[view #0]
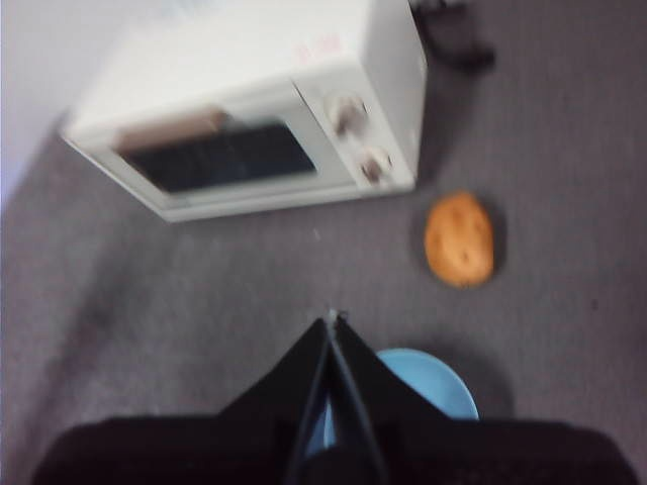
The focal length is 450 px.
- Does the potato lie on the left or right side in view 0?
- Right.
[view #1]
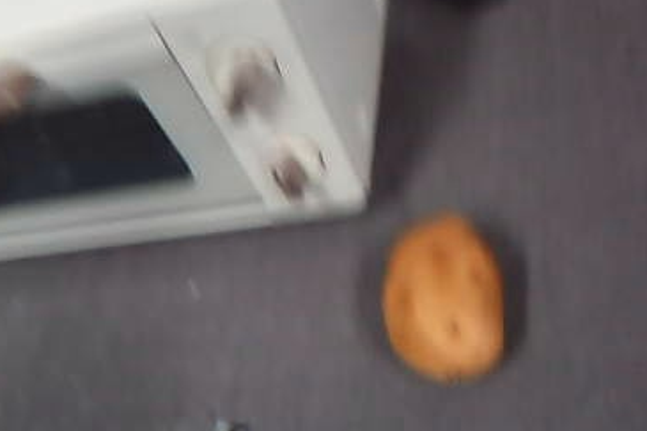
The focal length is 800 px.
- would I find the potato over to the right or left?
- Right.
